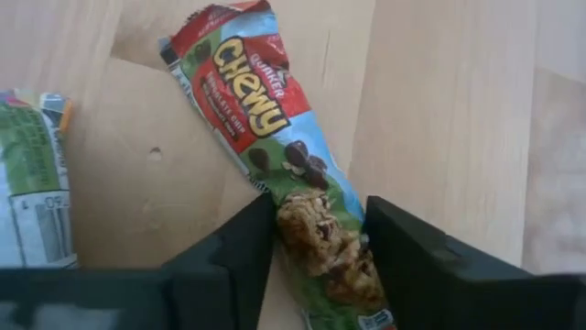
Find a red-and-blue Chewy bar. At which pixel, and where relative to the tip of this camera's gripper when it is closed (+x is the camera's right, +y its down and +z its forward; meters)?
(275, 147), offset (-0.016, -0.024, -0.018)

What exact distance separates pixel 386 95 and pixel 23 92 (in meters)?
0.127

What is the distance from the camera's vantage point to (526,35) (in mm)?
153

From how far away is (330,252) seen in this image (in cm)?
8.8

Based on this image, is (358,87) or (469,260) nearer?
(469,260)

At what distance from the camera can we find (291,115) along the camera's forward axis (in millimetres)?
91

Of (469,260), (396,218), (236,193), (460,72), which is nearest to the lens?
(469,260)

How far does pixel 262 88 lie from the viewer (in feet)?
0.299

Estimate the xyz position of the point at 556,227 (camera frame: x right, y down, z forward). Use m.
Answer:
(0.130, 0.031, 0.146)

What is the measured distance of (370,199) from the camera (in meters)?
0.103

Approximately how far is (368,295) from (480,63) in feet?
0.402

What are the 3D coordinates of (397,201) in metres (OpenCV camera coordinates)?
(0.044, 0.015, 0.123)

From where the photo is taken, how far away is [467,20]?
0.469 feet

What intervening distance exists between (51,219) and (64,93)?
42mm

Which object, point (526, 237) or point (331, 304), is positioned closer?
point (331, 304)

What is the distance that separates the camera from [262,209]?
90 millimetres

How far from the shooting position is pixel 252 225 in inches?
3.15

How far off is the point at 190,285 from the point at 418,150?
0.373 feet
